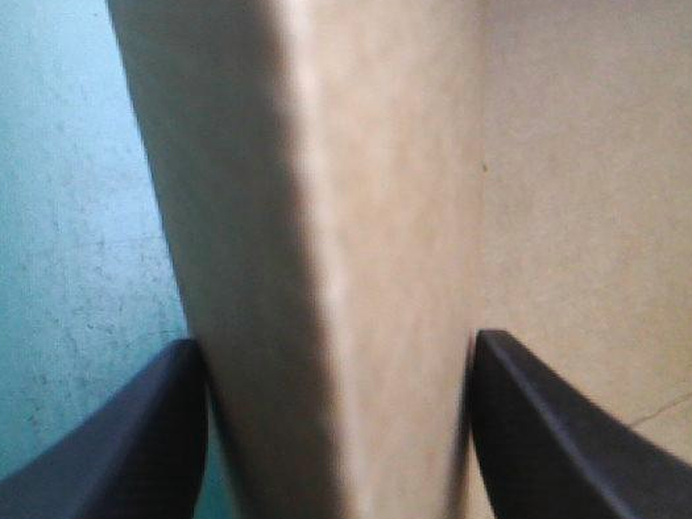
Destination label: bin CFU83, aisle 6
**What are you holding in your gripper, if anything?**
A tan, box-like object

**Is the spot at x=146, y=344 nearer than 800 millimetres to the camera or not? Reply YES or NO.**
YES.

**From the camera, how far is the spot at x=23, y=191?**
Roughly 346 millimetres.

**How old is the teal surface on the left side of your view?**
I can't tell the teal surface's age from a photo.

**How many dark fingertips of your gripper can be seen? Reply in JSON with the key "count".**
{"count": 2}

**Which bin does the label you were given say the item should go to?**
Bin CFU83

